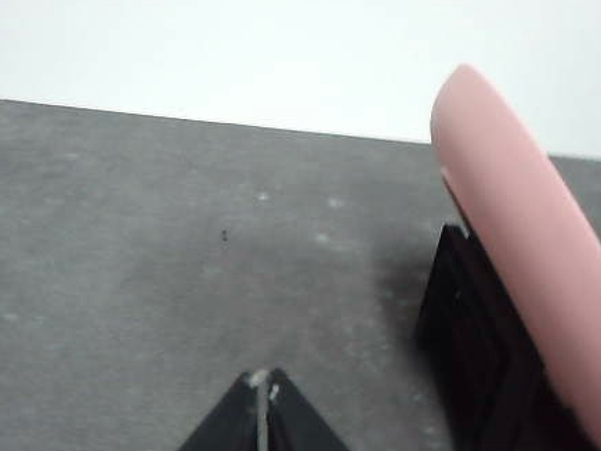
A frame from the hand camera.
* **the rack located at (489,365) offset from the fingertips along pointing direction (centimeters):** 13.3
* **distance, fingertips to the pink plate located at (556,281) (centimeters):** 13.6
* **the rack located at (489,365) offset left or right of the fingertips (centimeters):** right: 9.8
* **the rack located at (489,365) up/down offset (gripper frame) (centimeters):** down: 7.6
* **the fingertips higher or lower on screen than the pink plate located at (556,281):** lower
